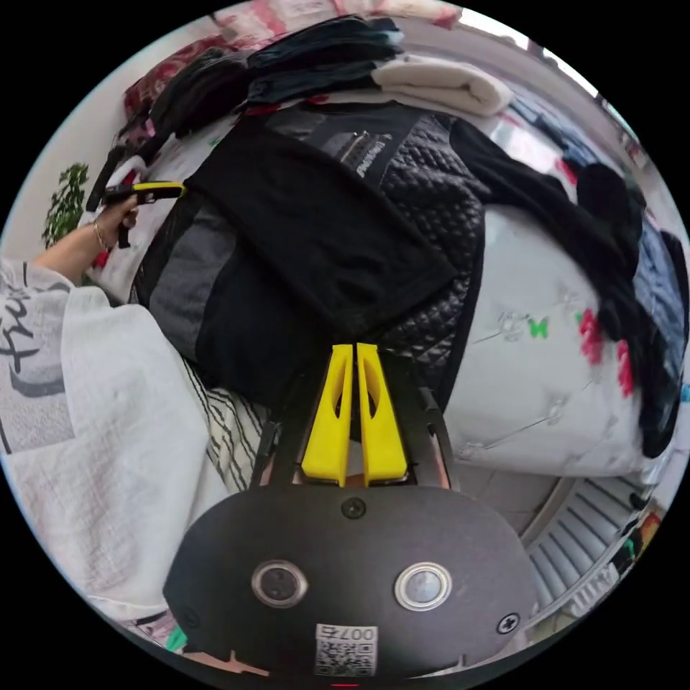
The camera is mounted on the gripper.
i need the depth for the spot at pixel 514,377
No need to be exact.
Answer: 0.15 meters.
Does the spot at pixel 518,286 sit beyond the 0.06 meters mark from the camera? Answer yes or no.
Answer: Yes.
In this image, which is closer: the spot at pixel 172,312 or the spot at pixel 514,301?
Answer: The spot at pixel 514,301.
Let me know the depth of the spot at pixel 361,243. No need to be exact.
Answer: 0.16 meters.
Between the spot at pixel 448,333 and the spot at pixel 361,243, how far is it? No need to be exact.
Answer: 0.11 meters.
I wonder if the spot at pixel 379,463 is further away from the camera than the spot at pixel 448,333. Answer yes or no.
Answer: No.
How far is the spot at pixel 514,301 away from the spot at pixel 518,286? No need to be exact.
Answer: 0.02 meters.
